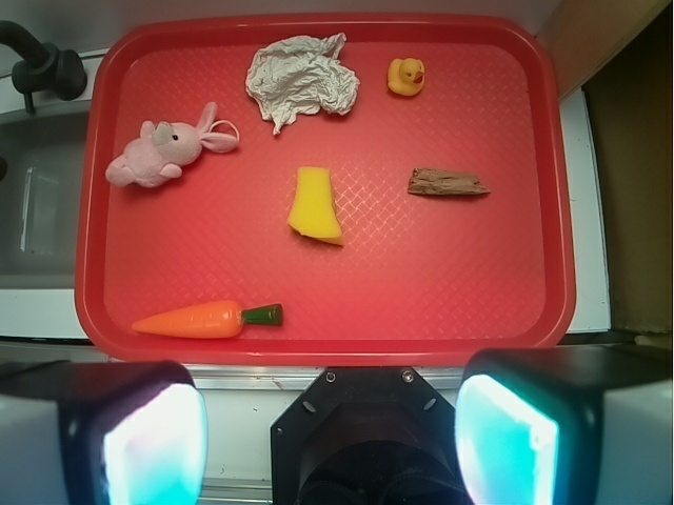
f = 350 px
Input: Looking at this photo, what's the depth of the yellow sponge at [315, 205]? I need it in inches.
Output: ~10.6 inches
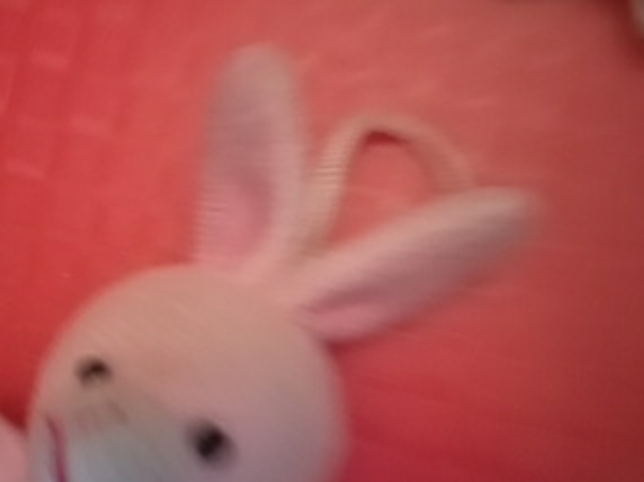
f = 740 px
Input: Looking at this photo, what's the depth of the surface at [72, 263]? I need it in inches.
Output: ~4.2 inches
